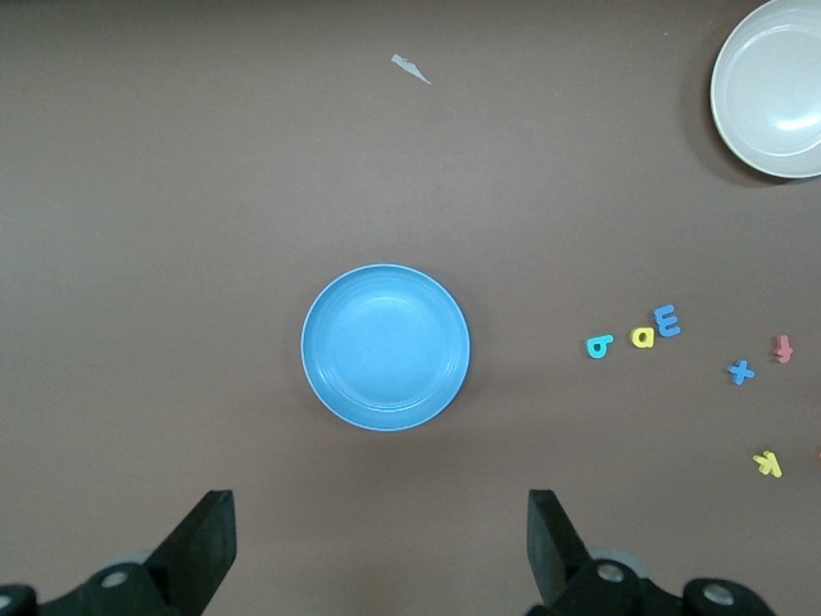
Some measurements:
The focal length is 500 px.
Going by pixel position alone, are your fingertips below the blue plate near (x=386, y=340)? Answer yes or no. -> yes
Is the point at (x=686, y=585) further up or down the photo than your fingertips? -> down
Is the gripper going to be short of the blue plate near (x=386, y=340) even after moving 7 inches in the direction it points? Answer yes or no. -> yes
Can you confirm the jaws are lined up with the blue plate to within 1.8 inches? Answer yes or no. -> yes
